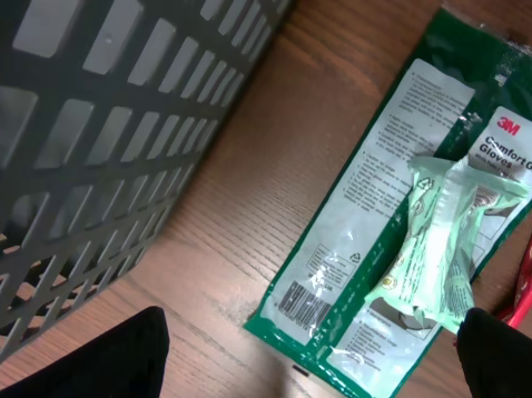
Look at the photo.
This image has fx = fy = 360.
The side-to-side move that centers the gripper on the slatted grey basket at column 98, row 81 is 66mm to the left.
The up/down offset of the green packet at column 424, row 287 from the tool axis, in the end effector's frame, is 89mm down.
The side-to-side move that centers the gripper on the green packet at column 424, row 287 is 79mm to the right.
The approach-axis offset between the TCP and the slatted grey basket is 49mm.
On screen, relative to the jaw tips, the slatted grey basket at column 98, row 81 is higher.
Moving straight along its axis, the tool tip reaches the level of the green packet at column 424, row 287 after 124mm.
